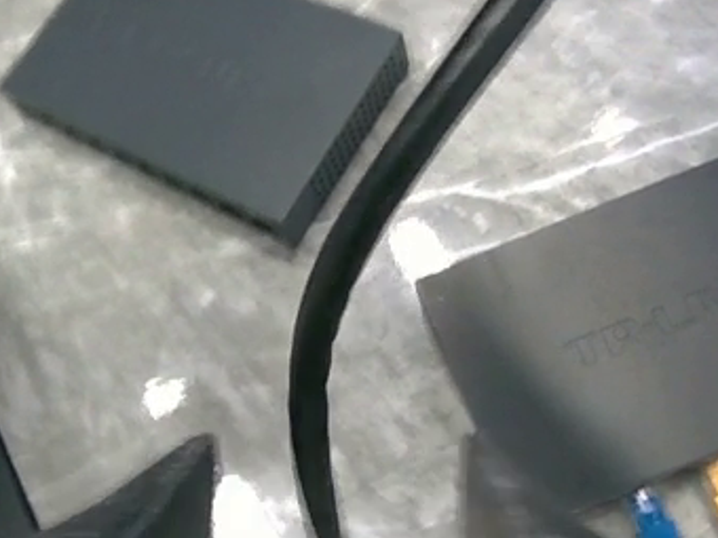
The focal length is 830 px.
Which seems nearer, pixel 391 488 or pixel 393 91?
pixel 391 488

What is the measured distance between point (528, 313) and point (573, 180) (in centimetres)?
7.5

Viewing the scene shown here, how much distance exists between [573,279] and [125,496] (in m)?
0.220

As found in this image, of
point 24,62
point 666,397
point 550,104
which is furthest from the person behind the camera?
point 24,62

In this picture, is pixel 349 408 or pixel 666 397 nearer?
pixel 666 397

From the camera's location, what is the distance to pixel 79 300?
0.362 m

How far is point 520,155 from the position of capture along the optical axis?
13.90 inches

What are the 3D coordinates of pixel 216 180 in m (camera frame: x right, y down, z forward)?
(-0.058, -0.036, 0.346)

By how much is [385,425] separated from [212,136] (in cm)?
14.1

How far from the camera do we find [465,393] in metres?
0.290

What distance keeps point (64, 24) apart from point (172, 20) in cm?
5.4

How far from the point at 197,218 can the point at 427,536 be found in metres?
0.169

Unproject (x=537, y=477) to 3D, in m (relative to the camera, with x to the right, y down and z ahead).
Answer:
(0.060, 0.071, 0.274)

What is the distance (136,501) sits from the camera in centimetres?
10.7

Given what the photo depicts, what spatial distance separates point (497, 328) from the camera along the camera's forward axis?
0.297 meters

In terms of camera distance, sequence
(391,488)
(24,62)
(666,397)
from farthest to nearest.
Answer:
1. (24,62)
2. (391,488)
3. (666,397)

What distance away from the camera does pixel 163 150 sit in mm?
358

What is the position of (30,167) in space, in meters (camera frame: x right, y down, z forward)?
(-0.154, -0.047, 0.396)

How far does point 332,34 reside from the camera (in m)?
0.364

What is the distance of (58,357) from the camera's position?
0.353 meters

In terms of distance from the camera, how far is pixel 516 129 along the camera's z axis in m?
0.358

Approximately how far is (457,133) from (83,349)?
0.184 m

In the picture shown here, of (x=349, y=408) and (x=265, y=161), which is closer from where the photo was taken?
(x=349, y=408)
